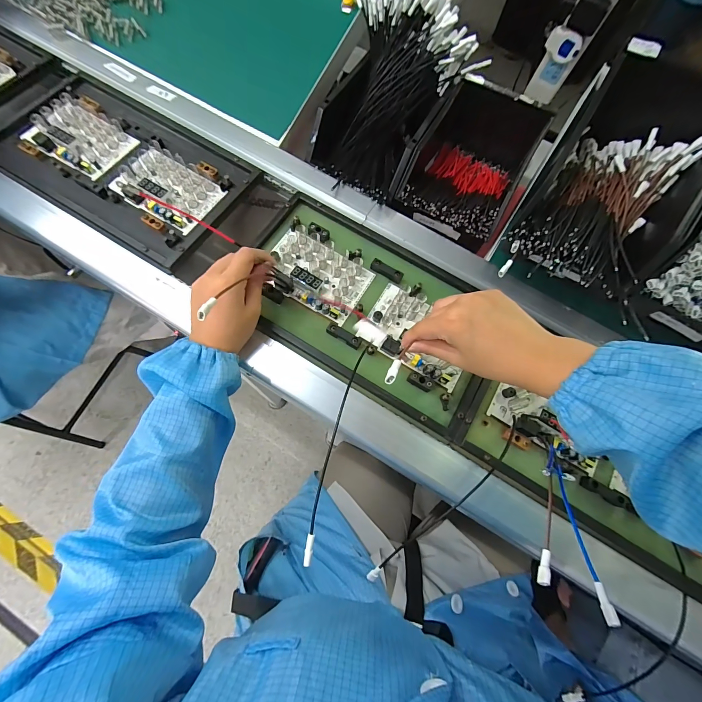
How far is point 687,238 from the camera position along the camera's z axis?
336 millimetres

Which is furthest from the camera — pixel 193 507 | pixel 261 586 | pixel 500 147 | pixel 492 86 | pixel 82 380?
pixel 82 380

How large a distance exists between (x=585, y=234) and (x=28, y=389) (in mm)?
944

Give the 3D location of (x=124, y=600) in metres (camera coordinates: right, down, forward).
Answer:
(-0.158, 0.174, 0.222)

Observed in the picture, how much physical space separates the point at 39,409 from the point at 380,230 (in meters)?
1.185

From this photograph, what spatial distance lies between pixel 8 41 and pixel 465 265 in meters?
0.823

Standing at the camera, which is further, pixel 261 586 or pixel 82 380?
pixel 82 380

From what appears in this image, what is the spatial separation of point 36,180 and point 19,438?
0.940 m

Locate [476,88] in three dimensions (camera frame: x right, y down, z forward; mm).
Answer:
(202, -423, 509)

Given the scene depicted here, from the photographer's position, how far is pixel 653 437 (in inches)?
7.09

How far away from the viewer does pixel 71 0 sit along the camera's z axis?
536mm

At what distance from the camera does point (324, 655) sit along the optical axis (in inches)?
8.67

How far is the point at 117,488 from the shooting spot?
284mm

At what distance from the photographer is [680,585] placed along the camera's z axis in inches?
12.18

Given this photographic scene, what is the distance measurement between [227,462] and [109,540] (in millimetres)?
829

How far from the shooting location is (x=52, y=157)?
1.464 feet

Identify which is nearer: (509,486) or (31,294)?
(509,486)

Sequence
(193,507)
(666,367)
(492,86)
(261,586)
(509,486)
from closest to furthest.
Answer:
(666,367) < (193,507) < (509,486) < (261,586) < (492,86)

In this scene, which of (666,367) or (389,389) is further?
(389,389)

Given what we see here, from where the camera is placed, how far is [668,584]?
12.25 inches

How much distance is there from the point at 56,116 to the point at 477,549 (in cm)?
92.7

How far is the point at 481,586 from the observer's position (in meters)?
0.470

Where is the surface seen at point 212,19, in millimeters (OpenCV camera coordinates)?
(-238, -567, 542)
